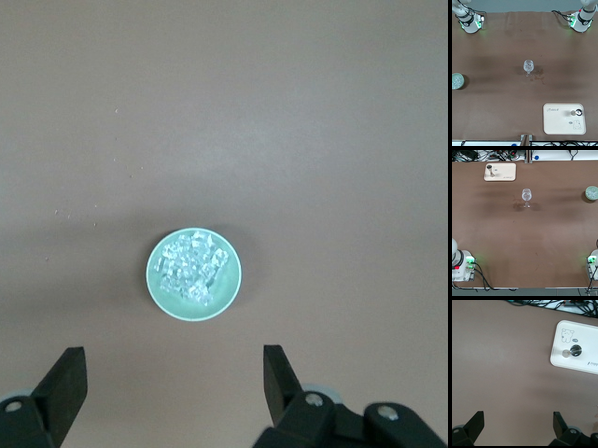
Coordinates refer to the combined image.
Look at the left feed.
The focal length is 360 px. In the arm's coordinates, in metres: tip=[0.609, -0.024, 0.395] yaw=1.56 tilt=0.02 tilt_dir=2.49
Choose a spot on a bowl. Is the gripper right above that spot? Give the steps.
Bowl: pixel (157, 289)
Where the gripper would land: (184, 241)
Error right in the image ~ -0.042 m
Error up in the image ~ -0.071 m
Image right, in the arm's axes = (cos(yaw), sin(yaw)) = (cos(1.56), sin(1.56)) = (0.011, 1.000)
Image up, in the arm's axes = (-sin(yaw), cos(yaw)) = (-1.000, 0.011)
Move = error right * image right + error up * image up = -0.042 * (0.011, 1.000) + (-0.071) * (-1.000, 0.011) = (0.071, -0.043) m
Goal = tip + move = (0.609, -0.024) + (0.071, -0.043) = (0.680, -0.067) m
Distance to move = sqrt(0.071**2 + (-0.043)**2) = 0.083 m
Lined up (within 0.02 m)? 0.083 >= 0.02, so no
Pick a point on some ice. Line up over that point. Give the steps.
Ice: pixel (194, 264)
Where the gripper would land: (184, 241)
Error right in the image ~ 0.013 m
Error up in the image ~ -0.035 m
Image right, in the arm's axes = (cos(yaw), sin(yaw)) = (cos(1.56), sin(1.56)) = (0.011, 1.000)
Image up, in the arm's axes = (-sin(yaw), cos(yaw)) = (-1.000, 0.011)
Move = error right * image right + error up * image up = 0.013 * (0.011, 1.000) + (-0.035) * (-1.000, 0.011) = (0.035, 0.013) m
Goal = tip + move = (0.609, -0.024) + (0.035, 0.013) = (0.644, -0.011) m
Distance to move = sqrt(0.035**2 + 0.013**2) = 0.037 m
Lined up before the move (within 0.02 m)? 0.037 >= 0.02, so no
